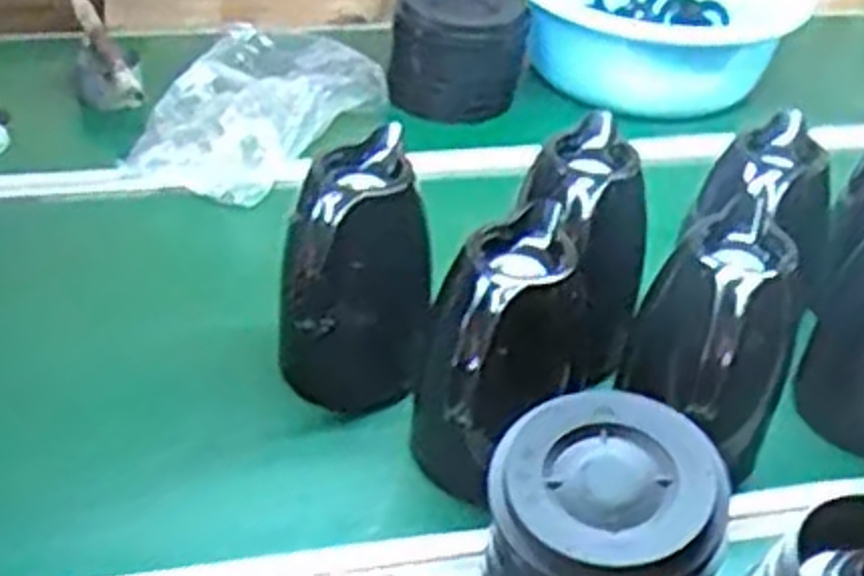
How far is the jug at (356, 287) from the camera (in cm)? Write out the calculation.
Edge pixels: (380, 125), (363, 415)
Physical size: about 23.4 cm
Apparent size = sqrt((380 - 363)^2 + (415 - 125)^2) = 290 px
Focal length: about 1130 px
Distance = focal length * physical size / apparent size = 1130 * 23.4 / 290 = 91.2 cm
